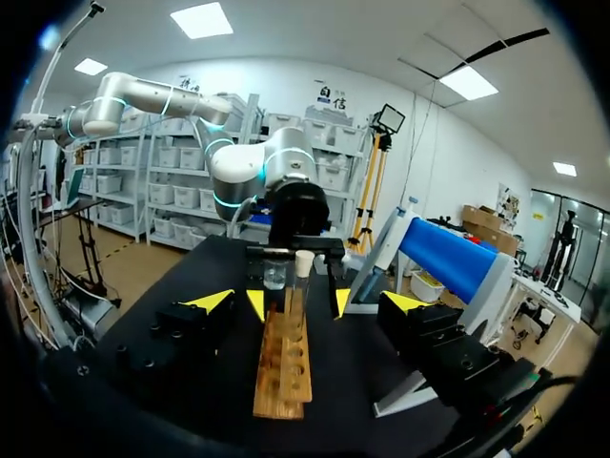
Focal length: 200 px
how much further back is the spot at pixel column 225, row 152 compared to the rack seen at column 284, row 367
Use cm. 14.5
Give me the depth of the spot at pixel column 309, row 356. Use cm. 30.7
Compare the depth of the spot at pixel column 186, row 153 and the stoppered tube seen at column 303, row 277; which is closer to the camera? stoppered tube seen at column 303, row 277
How far from the rack seen at column 284, row 367 is the stoppered tube seen at column 303, row 277 in cm? 11.8
I want to know how far the spot at pixel column 213, row 84 is from the camera. Use cm. 199.0
Of the spot at pixel column 172, row 130 and the spot at pixel column 367, row 105, which is a longer way from the camera? spot at pixel column 367, row 105
What is the depth value of the spot at pixel column 347, row 393 in cm? 22.8
How distant is the spot at pixel column 172, row 130 from the spot at pixel column 347, row 393 in cm? 248.0
